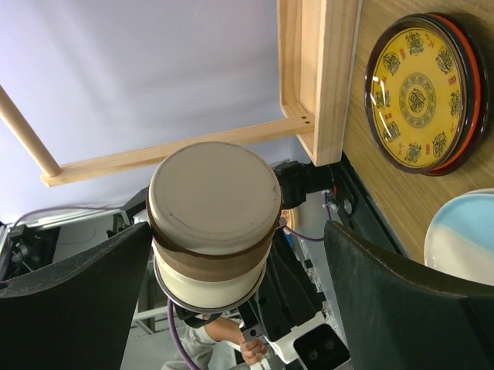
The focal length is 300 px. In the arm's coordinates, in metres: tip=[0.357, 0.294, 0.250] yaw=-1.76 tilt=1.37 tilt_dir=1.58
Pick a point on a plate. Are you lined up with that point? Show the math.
Plate: at (415, 81)
Where the gripper would land, going straight down: (236, 226)
Error right in the picture: about -0.144 m (as if seen from straight overhead; perspective puts the point's pixel right of the landing spot)
Error up in the picture: about -0.074 m (as if seen from straight overhead; perspective puts the point's pixel above the landing spot)
Picture right, in the arm's axes = (cos(yaw), sin(yaw)) = (cos(-1.76), sin(-1.76)) = (-0.188, -0.982)
Picture up, in the arm's axes = (-sin(yaw), cos(yaw)) = (0.982, -0.188)
Move = error right * picture right + error up * picture up = -0.144 * (-0.188, -0.982) + (-0.074) * (0.982, -0.188) = (-0.046, 0.155) m
Target = tip + move = (0.357, 0.294) + (-0.046, 0.155) = (0.311, 0.449) m
Distance to move = sqrt((-0.046)^2 + 0.155^2) = 0.162 m
Lined up (within 0.02 m)? 0.162 >= 0.02, so no
